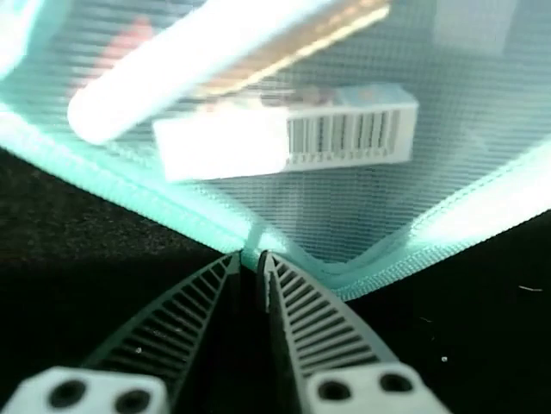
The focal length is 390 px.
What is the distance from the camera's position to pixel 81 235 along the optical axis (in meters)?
0.134

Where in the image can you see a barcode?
[285, 142]

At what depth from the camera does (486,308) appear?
155 millimetres

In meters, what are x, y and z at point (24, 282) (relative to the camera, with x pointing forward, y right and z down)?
(0.142, -0.088, 0.029)

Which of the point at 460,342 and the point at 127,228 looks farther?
the point at 460,342

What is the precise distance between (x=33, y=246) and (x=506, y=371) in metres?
0.209

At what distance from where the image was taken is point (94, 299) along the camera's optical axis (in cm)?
14.9

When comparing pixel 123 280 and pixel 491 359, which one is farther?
pixel 491 359

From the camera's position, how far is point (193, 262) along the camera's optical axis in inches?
5.57

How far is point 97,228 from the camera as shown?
0.437ft

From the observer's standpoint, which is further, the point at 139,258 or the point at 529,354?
the point at 529,354

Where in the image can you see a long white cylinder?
[198,64]

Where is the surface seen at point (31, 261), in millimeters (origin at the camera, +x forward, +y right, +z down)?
(138, -83, 21)

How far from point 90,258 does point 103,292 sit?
1.7 cm

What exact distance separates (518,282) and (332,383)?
0.107 m

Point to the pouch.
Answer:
(361, 208)

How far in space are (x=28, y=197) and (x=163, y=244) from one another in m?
0.044

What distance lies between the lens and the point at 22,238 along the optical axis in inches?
5.22

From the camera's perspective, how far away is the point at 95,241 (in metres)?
0.136

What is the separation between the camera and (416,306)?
15.2cm
